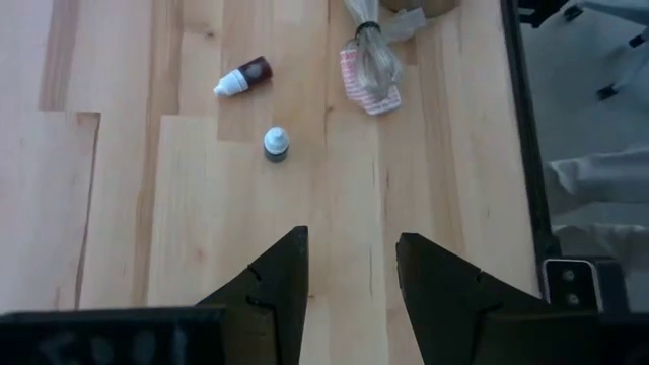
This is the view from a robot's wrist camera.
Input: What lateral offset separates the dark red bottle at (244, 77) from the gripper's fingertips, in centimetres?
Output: Laterally, the dark red bottle at (244, 77) lies away from the gripper tips by 7.6 cm to the left.
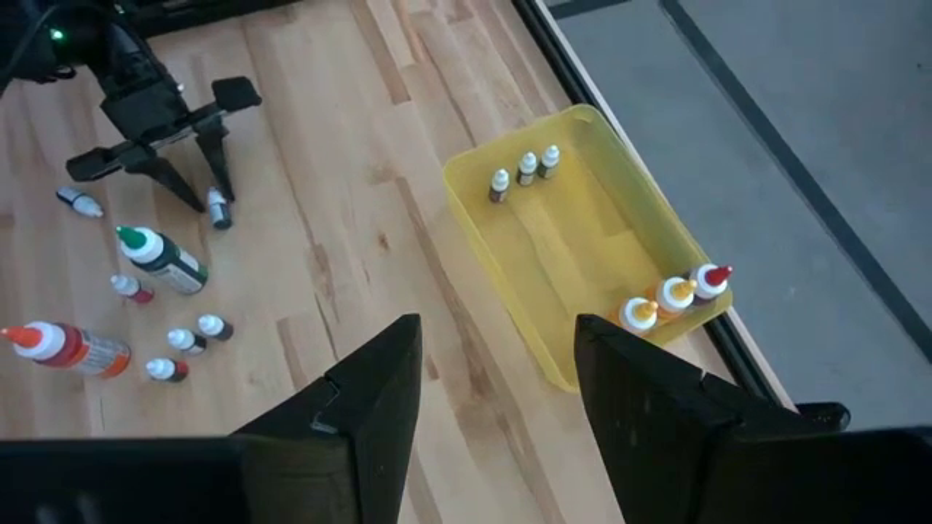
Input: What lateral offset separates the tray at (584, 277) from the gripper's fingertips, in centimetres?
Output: Laterally, the tray at (584, 277) lies away from the gripper tips by 11.7 cm to the right.
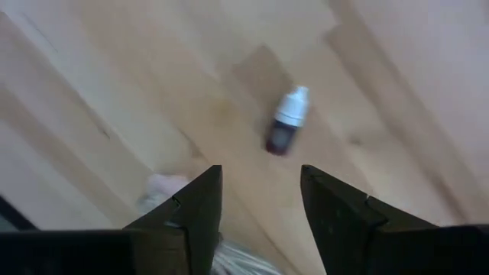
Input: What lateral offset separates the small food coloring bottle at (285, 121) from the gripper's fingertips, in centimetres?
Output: Laterally, the small food coloring bottle at (285, 121) lies away from the gripper tips by 1.7 cm to the right.
